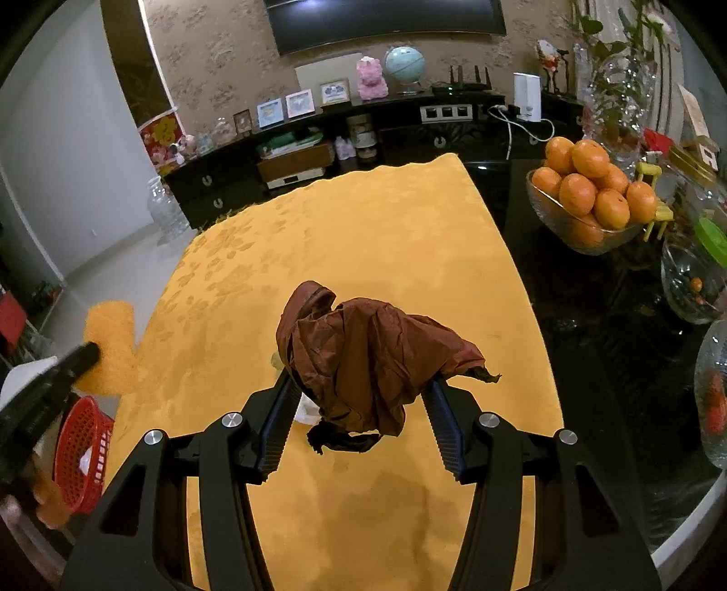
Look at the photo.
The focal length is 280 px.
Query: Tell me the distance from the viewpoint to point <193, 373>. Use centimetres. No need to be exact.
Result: 27 cm.
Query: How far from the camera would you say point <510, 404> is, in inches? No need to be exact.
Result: It's about 7 in away.
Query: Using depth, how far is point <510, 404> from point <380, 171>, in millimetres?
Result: Somewhere around 481 mm.
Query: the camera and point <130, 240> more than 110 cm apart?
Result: yes
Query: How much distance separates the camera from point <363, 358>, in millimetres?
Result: 100 mm.
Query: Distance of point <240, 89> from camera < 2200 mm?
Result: yes
